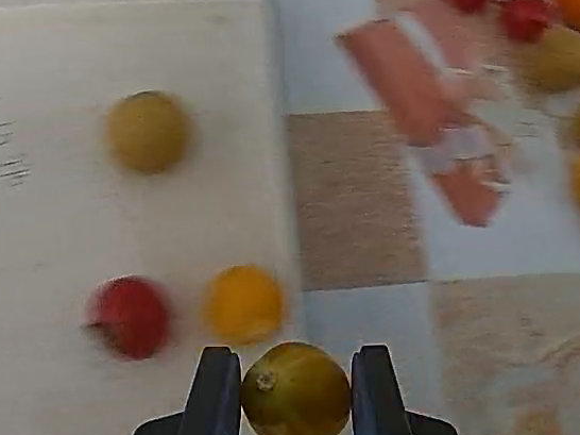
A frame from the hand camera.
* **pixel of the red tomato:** 131,317
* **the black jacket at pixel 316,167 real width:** No black jacket visible
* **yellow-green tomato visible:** Yes
